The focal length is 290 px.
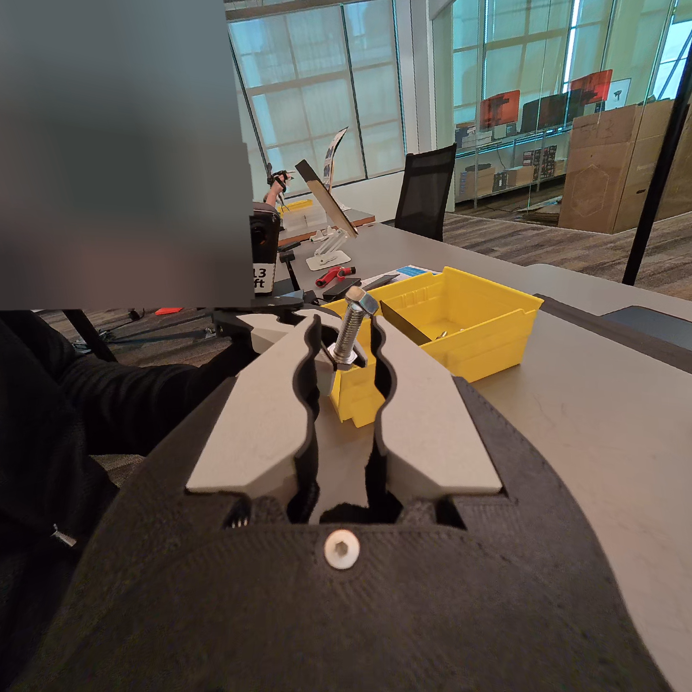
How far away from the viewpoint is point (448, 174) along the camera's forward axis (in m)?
1.388

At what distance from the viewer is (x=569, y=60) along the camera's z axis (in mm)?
4121

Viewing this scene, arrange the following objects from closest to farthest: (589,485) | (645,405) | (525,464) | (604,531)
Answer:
(525,464), (604,531), (589,485), (645,405)

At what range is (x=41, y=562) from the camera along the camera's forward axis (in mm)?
175

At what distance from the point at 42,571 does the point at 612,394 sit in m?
0.541

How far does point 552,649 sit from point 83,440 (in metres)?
0.339

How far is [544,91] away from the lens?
4.346 meters

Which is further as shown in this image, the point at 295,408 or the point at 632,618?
the point at 632,618

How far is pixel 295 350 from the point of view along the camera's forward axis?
10.5 cm

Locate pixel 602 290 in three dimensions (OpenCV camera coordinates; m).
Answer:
(0.496, -0.107, 0.571)

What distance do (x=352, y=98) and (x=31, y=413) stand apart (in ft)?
18.303

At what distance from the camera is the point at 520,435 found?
0.075 m

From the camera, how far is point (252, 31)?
377.3 cm

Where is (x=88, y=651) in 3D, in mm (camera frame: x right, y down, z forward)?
(-34, 41, 39)

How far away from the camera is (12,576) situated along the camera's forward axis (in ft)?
0.525

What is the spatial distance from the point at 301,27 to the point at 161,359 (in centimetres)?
463.6

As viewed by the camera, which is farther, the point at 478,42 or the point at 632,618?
the point at 478,42

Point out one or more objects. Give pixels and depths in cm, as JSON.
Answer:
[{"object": "yellow bin", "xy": [489, 337], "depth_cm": 37.7}, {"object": "nut", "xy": [342, 357], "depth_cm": 16.1}, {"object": "bolt", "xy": [348, 329], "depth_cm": 14.9}]
